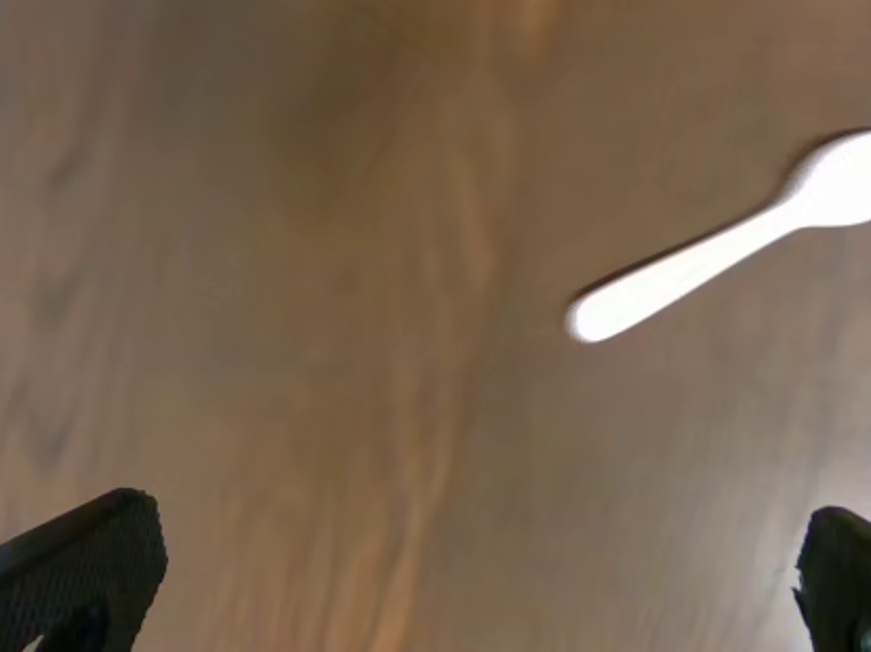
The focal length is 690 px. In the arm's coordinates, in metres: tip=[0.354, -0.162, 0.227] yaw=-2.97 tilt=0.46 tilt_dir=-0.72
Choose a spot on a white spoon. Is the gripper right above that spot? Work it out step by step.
White spoon: at (863, 171)
Spot straight below the gripper: (628, 343)
Offset right in the picture ≈ 0.094 m
Offset up in the picture ≈ 0.077 m
Picture right, in the arm's axes = (cos(yaw), sin(yaw)) = (cos(-2.97), sin(-2.97)) = (-0.985, -0.171)
Picture up, in the arm's axes = (-sin(yaw), cos(yaw)) = (0.171, -0.985)
Move = offset right * picture right + offset up * picture up = 0.094 * (-0.985, -0.171) + 0.077 * (0.171, -0.985) = (-0.079, -0.092) m
New position = tip + move = (0.354, -0.162) + (-0.079, -0.092) = (0.275, -0.254) m
Distance to move = sqrt((-0.079)^2 + (-0.092)^2) = 0.121 m
Lined up (within 0.02 m)? 0.121 >= 0.02, so no
